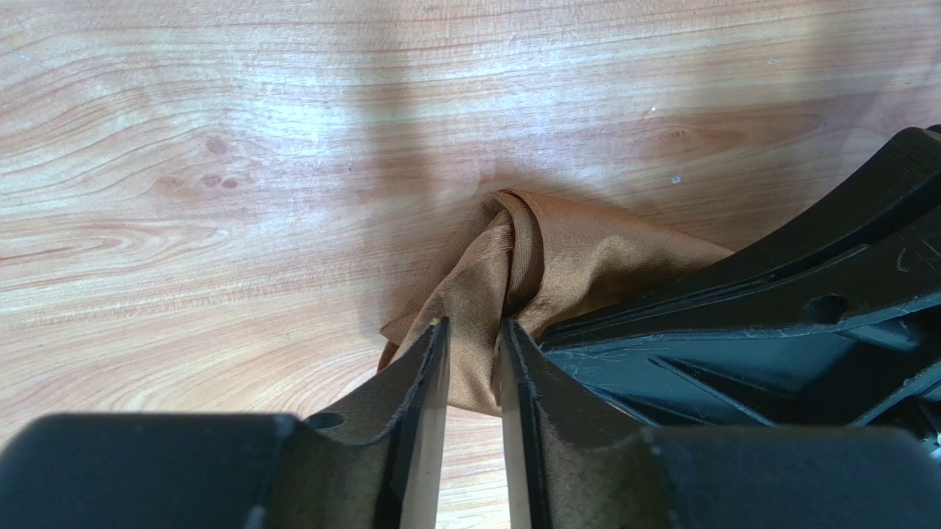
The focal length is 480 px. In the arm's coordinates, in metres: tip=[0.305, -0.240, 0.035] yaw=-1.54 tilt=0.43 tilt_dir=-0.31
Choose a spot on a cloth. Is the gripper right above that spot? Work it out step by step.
Cloth: at (547, 258)
Where the gripper would land: (474, 329)
Offset right in the picture ≈ 0.021 m
Offset up in the picture ≈ 0.024 m
Picture right, in the arm's axes = (cos(yaw), sin(yaw)) = (cos(-1.54), sin(-1.54)) = (0.031, -1.000)
Picture up, in the arm's axes = (-sin(yaw), cos(yaw)) = (1.000, 0.031)
Move = offset right * picture right + offset up * picture up = 0.021 * (0.031, -1.000) + 0.024 * (1.000, 0.031) = (0.025, -0.020) m
Target = tip + move = (0.305, -0.240) + (0.025, -0.020) = (0.330, -0.260) m
Length of the move = sqrt(0.025^2 + (-0.020)^2) = 0.032 m
Lined up (within 0.02 m)? 0.032 >= 0.02, so no
